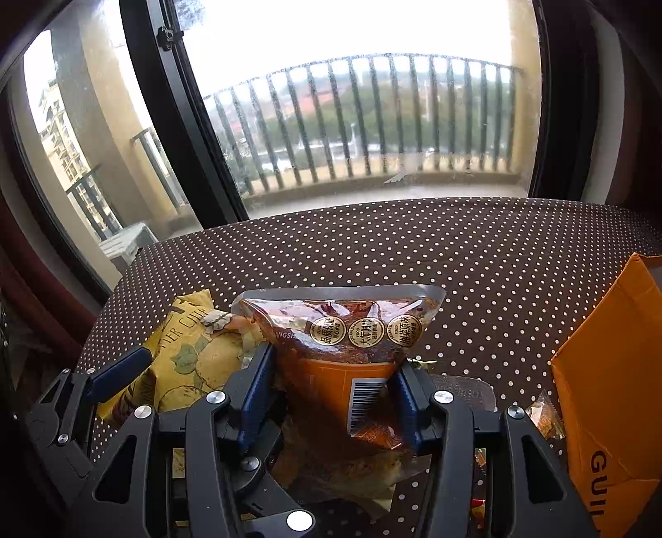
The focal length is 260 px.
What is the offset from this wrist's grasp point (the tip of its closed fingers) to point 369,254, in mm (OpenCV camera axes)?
(39, -68, 129)

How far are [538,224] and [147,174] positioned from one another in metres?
2.399

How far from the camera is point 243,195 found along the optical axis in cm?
54.1

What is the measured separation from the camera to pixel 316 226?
308mm

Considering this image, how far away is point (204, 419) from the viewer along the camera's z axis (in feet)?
0.205

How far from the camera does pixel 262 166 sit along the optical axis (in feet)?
1.609

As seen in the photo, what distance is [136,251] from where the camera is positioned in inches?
42.05

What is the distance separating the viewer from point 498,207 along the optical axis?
277mm

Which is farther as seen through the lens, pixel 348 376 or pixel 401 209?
pixel 401 209

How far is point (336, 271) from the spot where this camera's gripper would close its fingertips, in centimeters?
13.1

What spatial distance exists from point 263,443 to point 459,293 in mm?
196

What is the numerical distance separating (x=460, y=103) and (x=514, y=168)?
0.208m

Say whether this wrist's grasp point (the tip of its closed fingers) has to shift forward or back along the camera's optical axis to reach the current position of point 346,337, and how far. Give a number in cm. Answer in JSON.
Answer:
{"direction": "back", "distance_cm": 3.5}

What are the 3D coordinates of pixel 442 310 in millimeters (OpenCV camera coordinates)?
(93, 21, 199)

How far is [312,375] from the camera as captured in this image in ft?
0.311

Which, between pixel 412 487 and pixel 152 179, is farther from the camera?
pixel 152 179

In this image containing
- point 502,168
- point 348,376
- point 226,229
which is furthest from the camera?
point 502,168

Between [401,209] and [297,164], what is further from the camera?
[297,164]

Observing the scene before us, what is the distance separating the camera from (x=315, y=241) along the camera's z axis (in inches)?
11.32

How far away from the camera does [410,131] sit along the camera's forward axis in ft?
1.386

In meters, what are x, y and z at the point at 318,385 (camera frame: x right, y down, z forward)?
(-0.004, 0.039, 0.095)

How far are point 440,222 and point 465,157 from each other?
313 millimetres

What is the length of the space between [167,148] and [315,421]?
513mm

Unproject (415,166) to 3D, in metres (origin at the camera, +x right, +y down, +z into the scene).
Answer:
(0.183, -0.252, 0.485)

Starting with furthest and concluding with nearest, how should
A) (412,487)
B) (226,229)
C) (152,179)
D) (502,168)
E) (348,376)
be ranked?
(152,179)
(502,168)
(226,229)
(412,487)
(348,376)

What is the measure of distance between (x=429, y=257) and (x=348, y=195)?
0.359 m

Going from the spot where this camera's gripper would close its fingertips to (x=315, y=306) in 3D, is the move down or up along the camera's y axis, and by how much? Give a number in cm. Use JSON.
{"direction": "up", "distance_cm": 2.8}
